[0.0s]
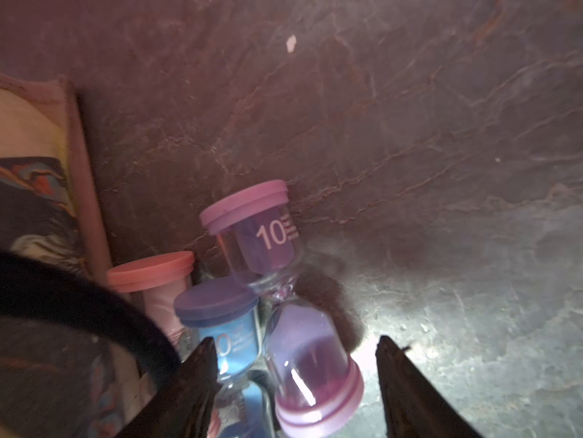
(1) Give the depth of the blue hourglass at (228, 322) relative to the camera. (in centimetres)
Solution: roughly 11.8 centimeters
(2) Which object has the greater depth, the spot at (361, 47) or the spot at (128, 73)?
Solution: the spot at (128, 73)
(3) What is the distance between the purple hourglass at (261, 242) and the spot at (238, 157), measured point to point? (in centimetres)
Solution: roughly 6.0 centimeters
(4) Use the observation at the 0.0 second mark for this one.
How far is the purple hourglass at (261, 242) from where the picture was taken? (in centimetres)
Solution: roughly 10.8 centimeters
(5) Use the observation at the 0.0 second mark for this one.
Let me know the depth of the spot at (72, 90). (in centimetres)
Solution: roughly 17.7 centimeters
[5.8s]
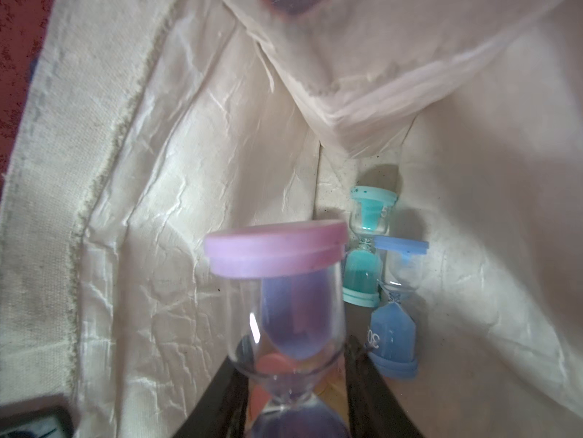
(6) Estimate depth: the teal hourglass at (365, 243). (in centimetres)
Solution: roughly 23.8 centimeters
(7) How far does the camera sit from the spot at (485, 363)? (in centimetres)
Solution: roughly 16.6 centimeters
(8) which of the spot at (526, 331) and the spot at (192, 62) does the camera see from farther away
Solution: the spot at (526, 331)
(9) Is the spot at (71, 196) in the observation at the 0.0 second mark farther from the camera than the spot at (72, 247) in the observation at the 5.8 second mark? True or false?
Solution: true
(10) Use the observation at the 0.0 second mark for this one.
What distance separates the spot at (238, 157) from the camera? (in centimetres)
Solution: roughly 14.5 centimeters
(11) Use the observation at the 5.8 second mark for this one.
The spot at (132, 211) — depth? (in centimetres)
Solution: roughly 12.8 centimeters
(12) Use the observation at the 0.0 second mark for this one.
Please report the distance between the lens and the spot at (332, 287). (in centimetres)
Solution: roughly 13.6 centimeters
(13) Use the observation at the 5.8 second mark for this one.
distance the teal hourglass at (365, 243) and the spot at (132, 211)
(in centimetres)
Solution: roughly 19.1 centimeters
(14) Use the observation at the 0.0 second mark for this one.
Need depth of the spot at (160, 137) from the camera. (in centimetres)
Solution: roughly 16.0 centimeters
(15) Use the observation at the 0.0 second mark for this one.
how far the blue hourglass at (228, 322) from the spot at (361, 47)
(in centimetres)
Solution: roughly 14.0 centimeters
